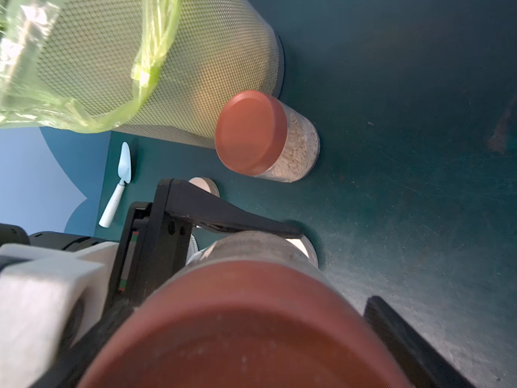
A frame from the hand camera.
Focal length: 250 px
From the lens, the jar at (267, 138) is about 0.241 metres away.
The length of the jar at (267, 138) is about 0.123 metres.
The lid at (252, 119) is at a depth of 0.255 metres.
